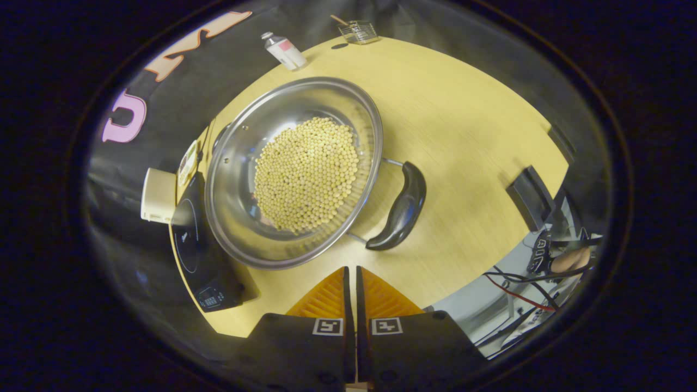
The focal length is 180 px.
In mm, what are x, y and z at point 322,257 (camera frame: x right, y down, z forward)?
(-37, 87, 223)

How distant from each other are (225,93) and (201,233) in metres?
0.540

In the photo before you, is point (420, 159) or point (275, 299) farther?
point (275, 299)

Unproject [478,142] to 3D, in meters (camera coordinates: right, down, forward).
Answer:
(0.177, -0.089, 0.178)

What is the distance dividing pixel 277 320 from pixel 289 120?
313 millimetres

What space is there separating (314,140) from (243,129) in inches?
5.38

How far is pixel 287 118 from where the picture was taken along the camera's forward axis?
263 millimetres

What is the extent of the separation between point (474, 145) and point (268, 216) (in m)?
0.325

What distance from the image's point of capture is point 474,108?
0.183 metres

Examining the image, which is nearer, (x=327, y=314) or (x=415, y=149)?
(x=327, y=314)

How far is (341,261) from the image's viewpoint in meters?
0.214

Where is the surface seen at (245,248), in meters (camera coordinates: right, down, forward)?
(-0.132, 0.069, 0.188)

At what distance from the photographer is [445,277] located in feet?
0.548

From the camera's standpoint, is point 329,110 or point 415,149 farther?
point 329,110

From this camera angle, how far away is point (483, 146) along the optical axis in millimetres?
175

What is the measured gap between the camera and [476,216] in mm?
168

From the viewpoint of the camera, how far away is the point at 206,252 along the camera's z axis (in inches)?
9.23

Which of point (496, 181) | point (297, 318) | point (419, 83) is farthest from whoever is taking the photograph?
point (419, 83)

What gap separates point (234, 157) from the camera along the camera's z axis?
9.96 inches

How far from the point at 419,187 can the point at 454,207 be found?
0.103 m

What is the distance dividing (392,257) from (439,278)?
6.7cm

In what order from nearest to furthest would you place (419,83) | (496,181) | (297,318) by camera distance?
1. (297,318)
2. (496,181)
3. (419,83)

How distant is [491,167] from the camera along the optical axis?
0.551 ft
